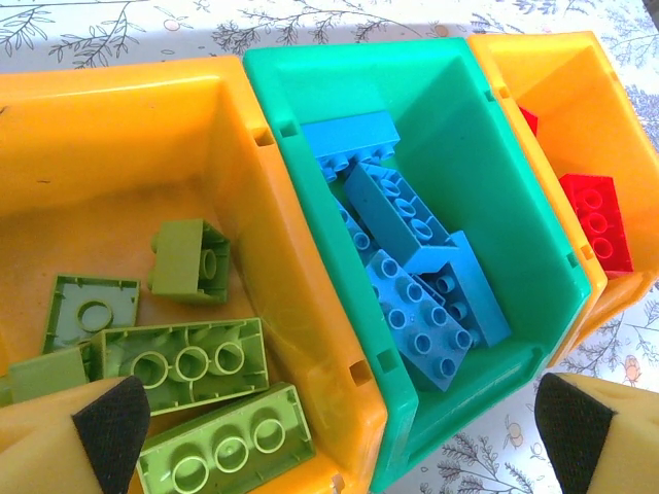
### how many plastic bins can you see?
three bins

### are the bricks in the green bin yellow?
no, they're blue

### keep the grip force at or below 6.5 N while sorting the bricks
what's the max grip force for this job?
6.5 N

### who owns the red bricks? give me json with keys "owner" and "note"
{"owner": null, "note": "can't tell who owns them from a photo"}

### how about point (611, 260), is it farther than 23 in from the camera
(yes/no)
no

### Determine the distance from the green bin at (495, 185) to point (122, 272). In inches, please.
7.3 in

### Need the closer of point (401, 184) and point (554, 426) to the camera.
Point (554, 426) is nearer.

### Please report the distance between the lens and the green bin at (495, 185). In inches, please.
It's roughly 7.9 in from the lens.

